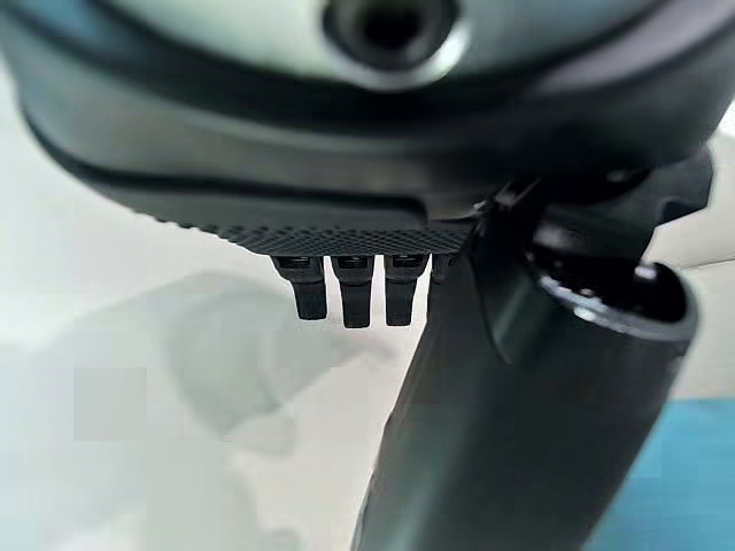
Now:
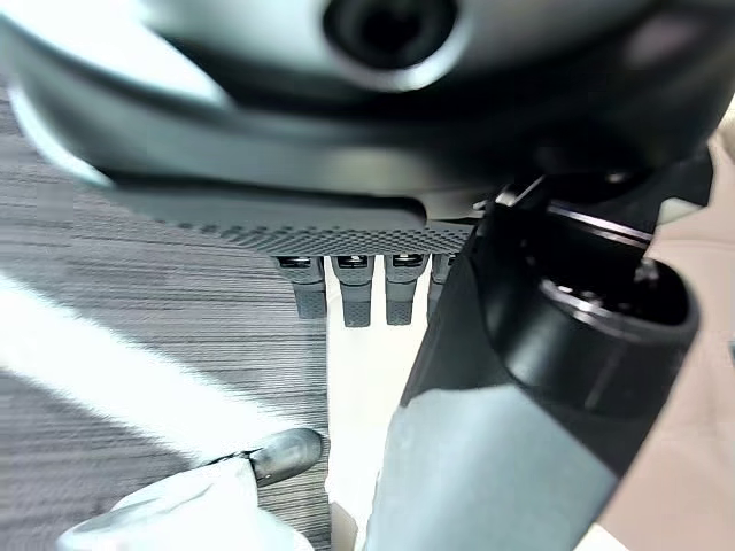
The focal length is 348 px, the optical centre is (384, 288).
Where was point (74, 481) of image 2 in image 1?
out of view
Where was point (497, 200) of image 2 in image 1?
on the gripper
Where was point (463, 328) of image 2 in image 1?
on the gripper
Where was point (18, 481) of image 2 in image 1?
out of view
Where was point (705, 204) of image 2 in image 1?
on the gripper
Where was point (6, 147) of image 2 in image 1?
out of view
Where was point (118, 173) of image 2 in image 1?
on the gripper
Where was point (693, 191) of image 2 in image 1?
on the gripper
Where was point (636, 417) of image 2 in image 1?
on the gripper
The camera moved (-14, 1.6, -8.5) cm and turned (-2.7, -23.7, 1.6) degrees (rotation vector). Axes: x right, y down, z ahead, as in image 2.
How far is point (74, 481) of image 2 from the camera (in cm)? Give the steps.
In image 1: out of view, so can't triangulate
Estimated depth ≈ 47.8 cm
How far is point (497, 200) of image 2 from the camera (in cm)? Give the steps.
In image 1: it moves with the camera, so can't triangulate
Estimated depth ≈ 6.6 cm
